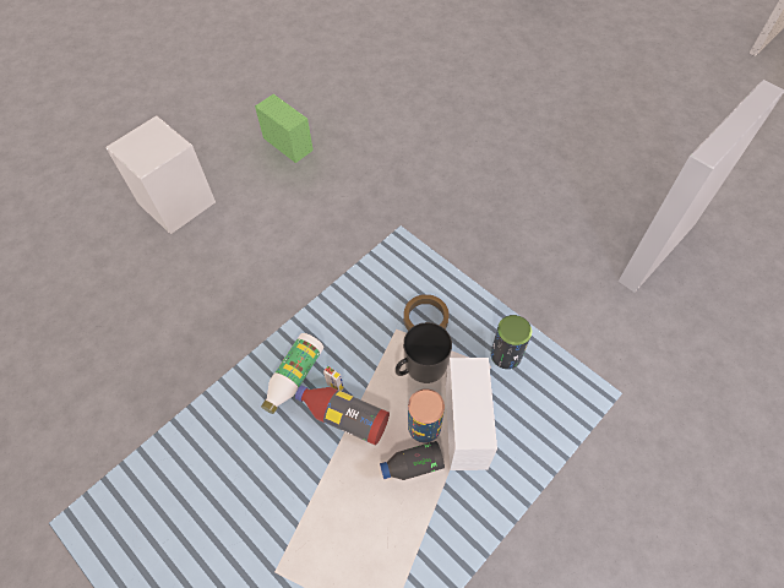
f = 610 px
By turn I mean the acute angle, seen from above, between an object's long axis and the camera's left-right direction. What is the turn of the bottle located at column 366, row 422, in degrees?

24

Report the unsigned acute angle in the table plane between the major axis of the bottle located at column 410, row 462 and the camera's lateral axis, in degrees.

16

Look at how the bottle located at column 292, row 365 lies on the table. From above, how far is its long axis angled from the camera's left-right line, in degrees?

63

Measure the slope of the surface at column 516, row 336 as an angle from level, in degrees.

3

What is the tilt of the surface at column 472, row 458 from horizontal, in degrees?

90

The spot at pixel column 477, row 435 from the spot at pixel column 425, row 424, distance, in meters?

0.095

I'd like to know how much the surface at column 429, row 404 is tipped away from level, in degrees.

0

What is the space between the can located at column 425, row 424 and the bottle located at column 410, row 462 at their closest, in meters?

0.008

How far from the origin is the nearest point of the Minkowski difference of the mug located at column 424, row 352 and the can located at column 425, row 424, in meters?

0.055

